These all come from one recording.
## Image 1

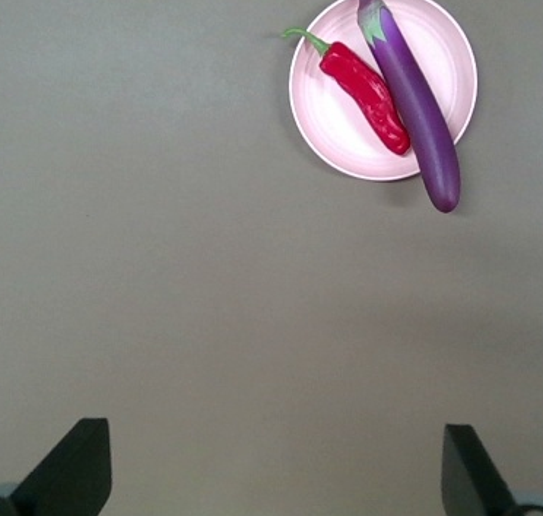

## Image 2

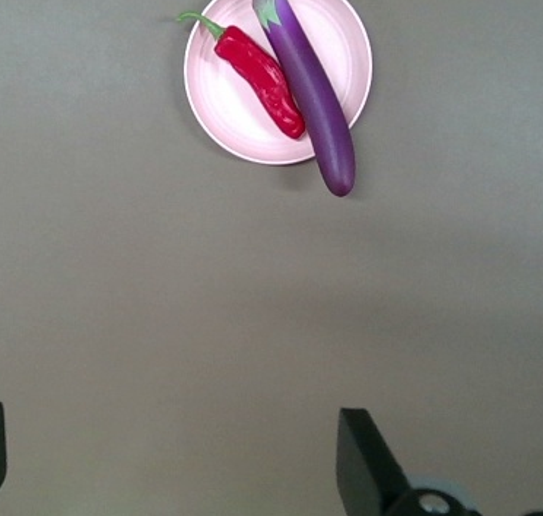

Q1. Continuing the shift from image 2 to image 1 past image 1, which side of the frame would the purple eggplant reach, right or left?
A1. right

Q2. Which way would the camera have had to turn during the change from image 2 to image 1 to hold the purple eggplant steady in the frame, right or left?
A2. right

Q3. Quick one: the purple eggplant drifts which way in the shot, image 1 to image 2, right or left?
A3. left

